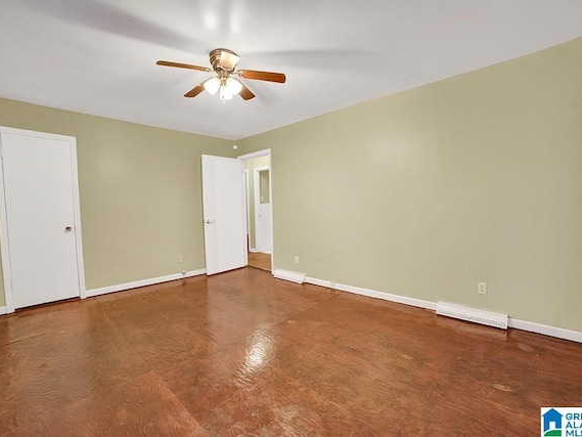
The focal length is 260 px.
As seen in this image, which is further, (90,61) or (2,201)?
(2,201)

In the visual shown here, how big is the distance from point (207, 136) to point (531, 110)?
4.46m

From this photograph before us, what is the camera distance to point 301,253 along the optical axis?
4.23 m

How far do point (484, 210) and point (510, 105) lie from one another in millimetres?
989

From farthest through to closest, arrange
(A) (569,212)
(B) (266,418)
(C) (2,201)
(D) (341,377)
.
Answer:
1. (C) (2,201)
2. (A) (569,212)
3. (D) (341,377)
4. (B) (266,418)

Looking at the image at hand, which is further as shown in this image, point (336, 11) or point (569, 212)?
point (569, 212)

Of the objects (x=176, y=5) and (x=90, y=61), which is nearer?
(x=176, y=5)

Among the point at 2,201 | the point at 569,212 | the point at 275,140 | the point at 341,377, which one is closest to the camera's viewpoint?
the point at 341,377

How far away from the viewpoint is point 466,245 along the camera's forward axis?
2.70 meters

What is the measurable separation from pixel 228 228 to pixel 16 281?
2851 millimetres

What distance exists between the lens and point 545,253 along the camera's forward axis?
232cm

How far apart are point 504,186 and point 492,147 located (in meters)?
0.39

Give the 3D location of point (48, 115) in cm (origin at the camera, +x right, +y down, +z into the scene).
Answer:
(-307, -131, 327)

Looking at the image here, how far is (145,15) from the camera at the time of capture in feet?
5.78

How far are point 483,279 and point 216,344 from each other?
8.84 ft

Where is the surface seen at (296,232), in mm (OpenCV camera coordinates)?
(87, 238, 4289)

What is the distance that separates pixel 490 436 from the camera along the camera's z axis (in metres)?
1.36

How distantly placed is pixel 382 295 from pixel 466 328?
984 mm

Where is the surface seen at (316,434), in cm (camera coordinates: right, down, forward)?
(14, 116, 139)

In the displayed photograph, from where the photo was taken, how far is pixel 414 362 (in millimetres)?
2007

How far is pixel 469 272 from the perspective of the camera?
2.69 meters

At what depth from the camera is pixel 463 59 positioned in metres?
2.38

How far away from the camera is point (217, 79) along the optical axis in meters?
2.27
